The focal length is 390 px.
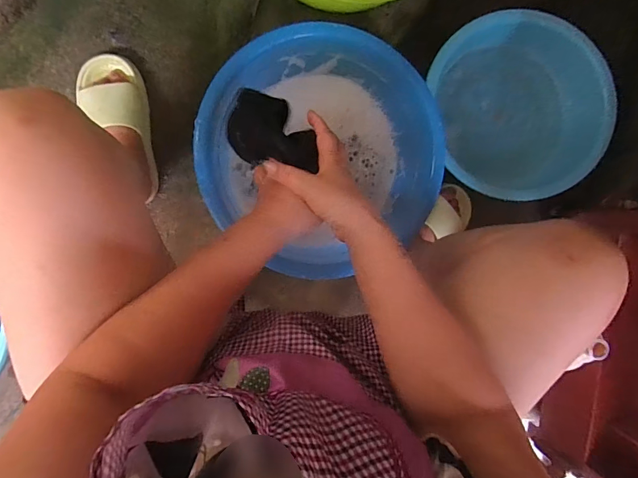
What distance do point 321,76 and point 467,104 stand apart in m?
0.313

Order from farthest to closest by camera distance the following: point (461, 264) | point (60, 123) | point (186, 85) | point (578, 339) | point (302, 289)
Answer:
point (302, 289)
point (186, 85)
point (461, 264)
point (578, 339)
point (60, 123)

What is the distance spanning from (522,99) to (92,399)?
0.857 metres

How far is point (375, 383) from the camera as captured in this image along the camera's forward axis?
1.223 feet

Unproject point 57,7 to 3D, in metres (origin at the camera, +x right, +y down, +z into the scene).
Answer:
(-0.424, -0.376, 0.629)

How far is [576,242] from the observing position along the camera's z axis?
14.25 inches

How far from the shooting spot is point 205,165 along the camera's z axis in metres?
0.601

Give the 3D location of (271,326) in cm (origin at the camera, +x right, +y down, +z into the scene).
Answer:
(-4.5, 8.4, 37.8)

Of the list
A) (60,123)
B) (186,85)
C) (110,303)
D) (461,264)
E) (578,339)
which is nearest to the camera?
(60,123)

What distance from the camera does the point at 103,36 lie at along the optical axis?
65.4 centimetres

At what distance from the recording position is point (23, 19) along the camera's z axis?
0.616 metres

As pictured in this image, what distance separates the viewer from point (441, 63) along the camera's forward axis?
71.9 centimetres

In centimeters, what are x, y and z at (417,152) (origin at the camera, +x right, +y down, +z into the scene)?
(17.3, -15.0, 68.6)

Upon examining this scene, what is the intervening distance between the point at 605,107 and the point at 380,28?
0.436 m

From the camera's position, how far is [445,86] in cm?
77.0

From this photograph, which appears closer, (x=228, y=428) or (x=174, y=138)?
(x=228, y=428)

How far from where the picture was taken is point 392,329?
36.5 cm

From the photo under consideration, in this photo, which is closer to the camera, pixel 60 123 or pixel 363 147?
pixel 60 123

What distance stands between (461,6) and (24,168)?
888mm

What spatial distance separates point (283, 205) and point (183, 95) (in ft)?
1.458

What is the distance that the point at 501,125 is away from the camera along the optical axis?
801 mm

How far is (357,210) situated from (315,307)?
1.550 ft

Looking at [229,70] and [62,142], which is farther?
[229,70]
